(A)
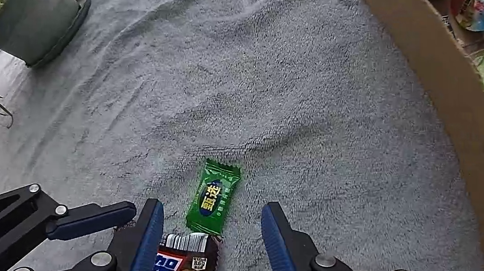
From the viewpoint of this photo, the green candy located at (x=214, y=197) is 16.0 cm away.
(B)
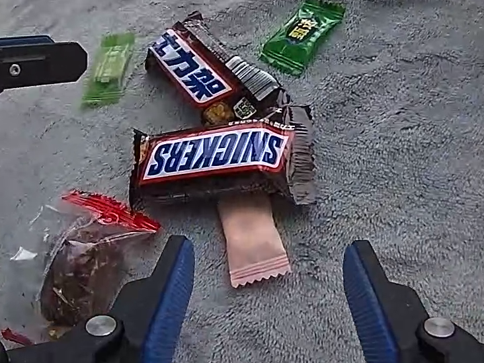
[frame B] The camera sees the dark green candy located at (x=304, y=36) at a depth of 19.4 cm.
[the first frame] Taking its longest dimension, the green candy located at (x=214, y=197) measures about 4.3 cm.
